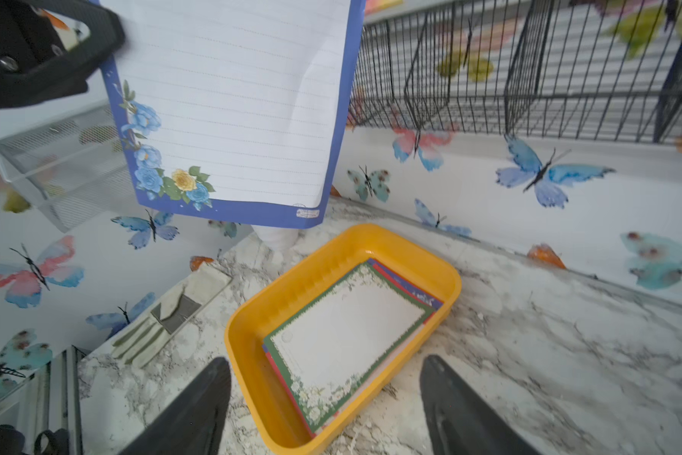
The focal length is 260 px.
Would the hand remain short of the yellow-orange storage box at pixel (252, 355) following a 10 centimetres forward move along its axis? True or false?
true
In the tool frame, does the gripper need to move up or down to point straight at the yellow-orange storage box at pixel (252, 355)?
down
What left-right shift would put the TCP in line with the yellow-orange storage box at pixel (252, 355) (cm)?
11.7 to the left
